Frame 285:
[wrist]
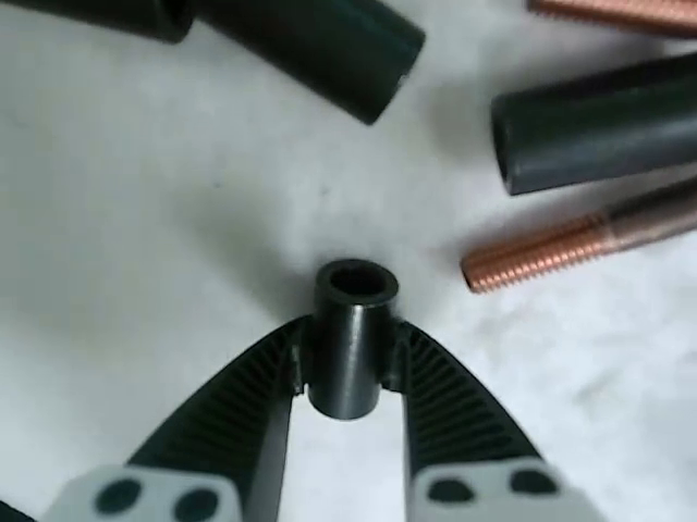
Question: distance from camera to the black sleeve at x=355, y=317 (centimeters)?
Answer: I'd estimate 10.0 cm.

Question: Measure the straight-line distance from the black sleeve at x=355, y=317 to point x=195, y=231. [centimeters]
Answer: 3.8 cm

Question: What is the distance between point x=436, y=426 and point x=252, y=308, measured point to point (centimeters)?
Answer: Just about 4.9 cm.

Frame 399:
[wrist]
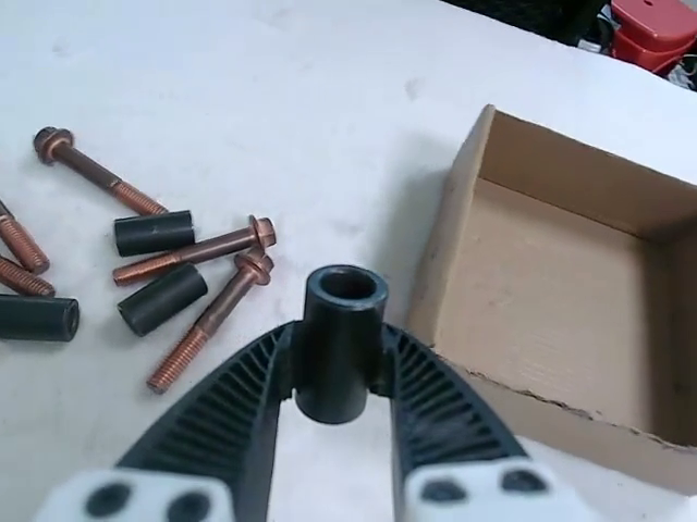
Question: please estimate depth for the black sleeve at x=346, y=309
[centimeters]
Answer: I'd estimate 11.1 cm.

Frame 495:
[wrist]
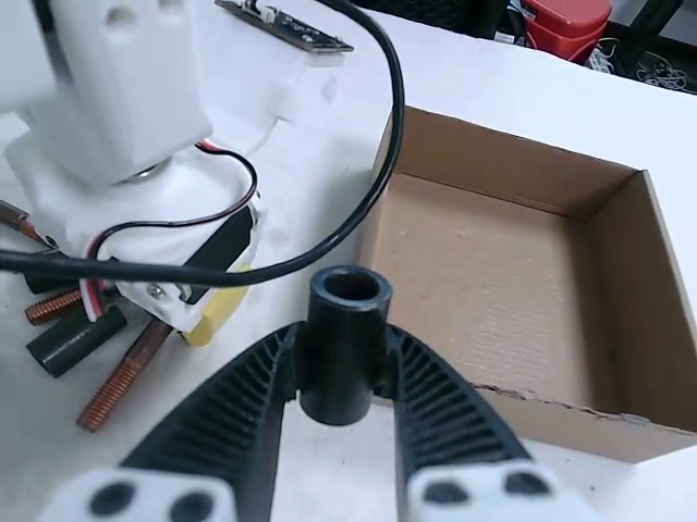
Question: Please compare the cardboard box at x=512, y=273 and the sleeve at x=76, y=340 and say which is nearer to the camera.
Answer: That would be the sleeve.

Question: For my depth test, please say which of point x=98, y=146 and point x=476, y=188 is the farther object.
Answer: My answer is point x=476, y=188.

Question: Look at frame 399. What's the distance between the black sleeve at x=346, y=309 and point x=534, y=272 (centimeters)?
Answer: roughly 18.2 cm

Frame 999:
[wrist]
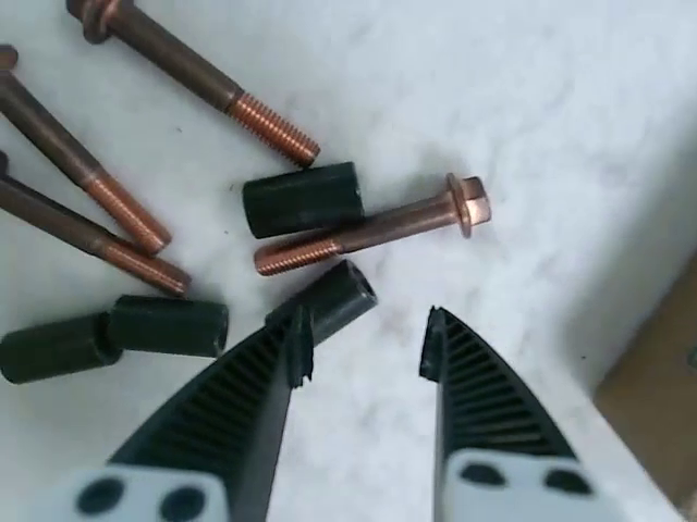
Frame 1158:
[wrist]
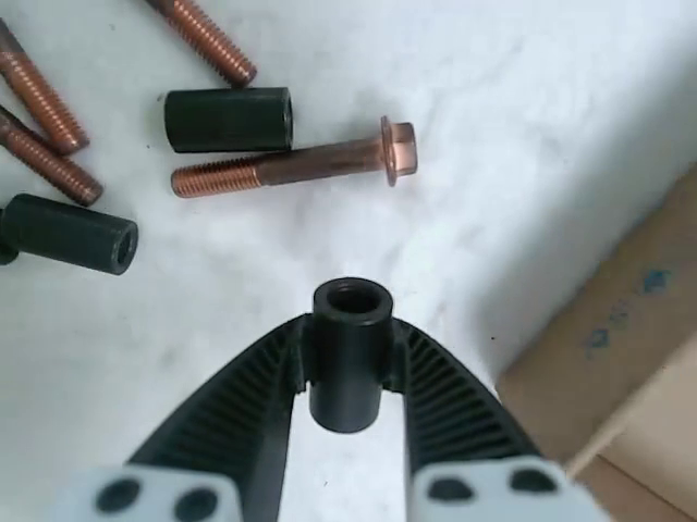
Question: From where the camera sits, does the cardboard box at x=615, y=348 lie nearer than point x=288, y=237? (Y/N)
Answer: Y

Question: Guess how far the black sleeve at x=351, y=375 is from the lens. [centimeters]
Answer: Around 12.1 cm.

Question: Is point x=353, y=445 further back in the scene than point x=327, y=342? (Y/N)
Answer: Y

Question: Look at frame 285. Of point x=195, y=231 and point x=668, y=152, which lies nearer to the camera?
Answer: Closer: point x=668, y=152

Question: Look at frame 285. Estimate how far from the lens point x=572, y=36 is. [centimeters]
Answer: I'd say 7.8 cm.

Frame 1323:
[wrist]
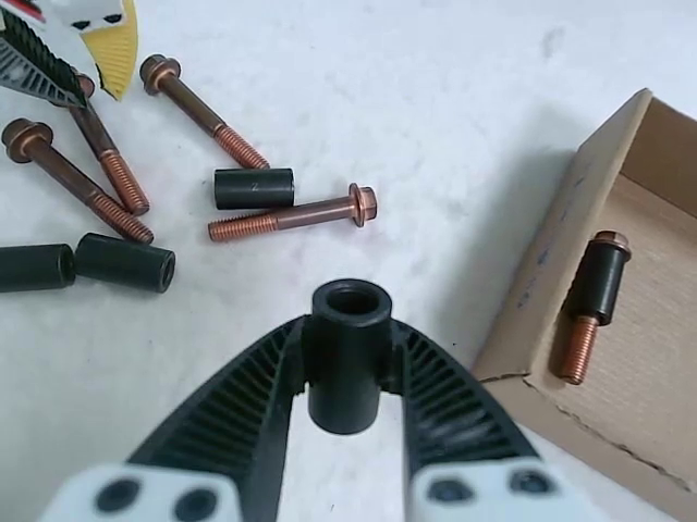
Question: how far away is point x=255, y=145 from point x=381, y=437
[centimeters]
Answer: Straight line: 14.0 cm.

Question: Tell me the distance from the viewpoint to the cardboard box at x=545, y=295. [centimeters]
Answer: Estimated at 18.5 cm.

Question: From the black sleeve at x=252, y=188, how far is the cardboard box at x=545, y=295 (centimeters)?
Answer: Somewhere around 12.4 cm.

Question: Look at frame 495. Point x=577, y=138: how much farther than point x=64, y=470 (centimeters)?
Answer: Something like 17.9 cm.

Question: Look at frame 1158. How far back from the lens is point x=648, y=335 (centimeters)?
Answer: About 12.8 cm from the camera.

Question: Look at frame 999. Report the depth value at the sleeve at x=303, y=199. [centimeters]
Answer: I'd say 13.3 cm.

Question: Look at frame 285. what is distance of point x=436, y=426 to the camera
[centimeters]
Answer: It's 9.0 cm away.

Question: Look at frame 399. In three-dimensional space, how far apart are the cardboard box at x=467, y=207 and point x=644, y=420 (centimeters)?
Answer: It's about 13.2 cm.

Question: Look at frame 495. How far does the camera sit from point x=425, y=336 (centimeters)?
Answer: Around 23.8 cm.

